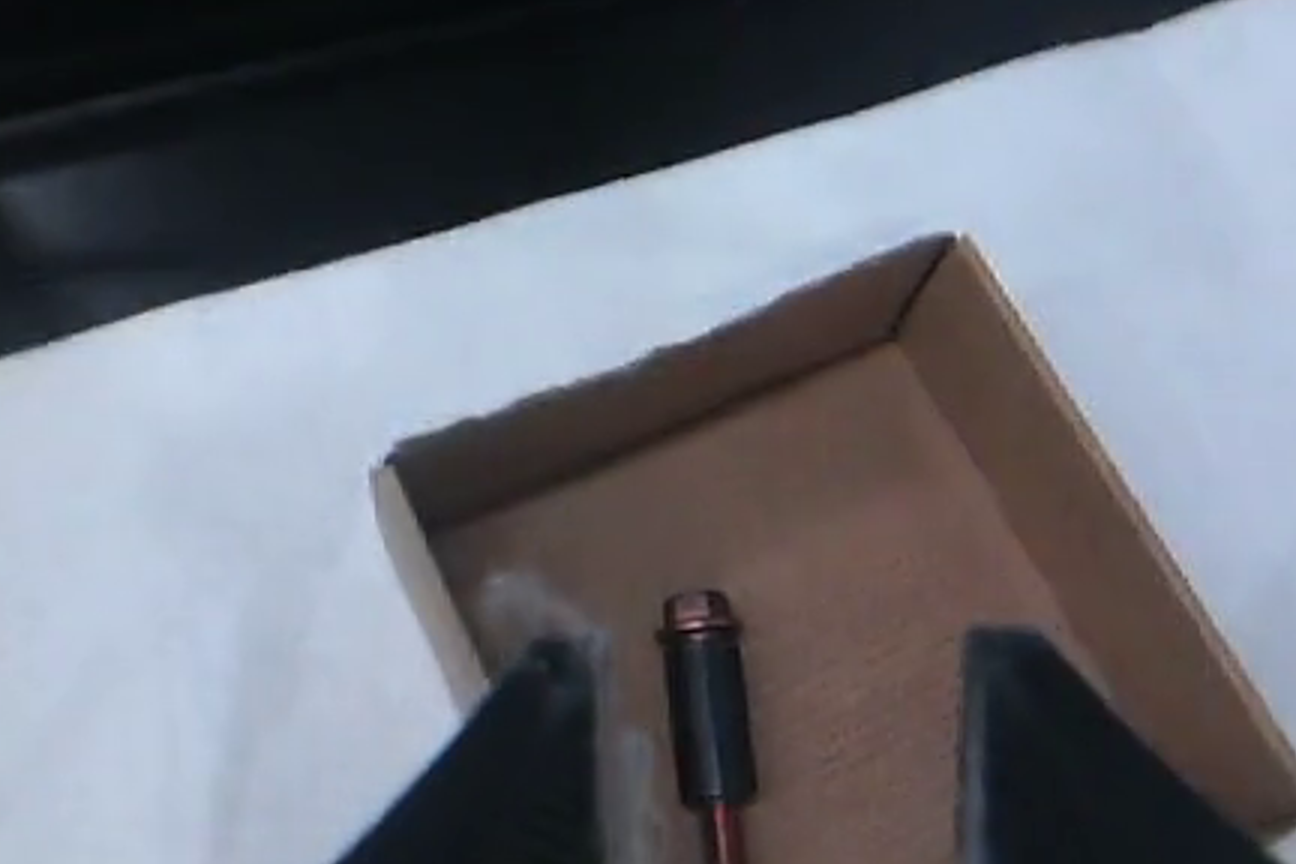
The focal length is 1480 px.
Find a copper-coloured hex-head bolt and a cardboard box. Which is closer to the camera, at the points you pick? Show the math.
Copper-coloured hex-head bolt: pixel (697, 631), depth ≈ 34.6 cm
Cardboard box: pixel (865, 457), depth ≈ 38.5 cm
Comparison: 34.6 < 38.5
Closer to the camera: copper-coloured hex-head bolt
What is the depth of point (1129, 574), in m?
0.348
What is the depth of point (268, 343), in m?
0.369
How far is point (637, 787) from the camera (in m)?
0.340
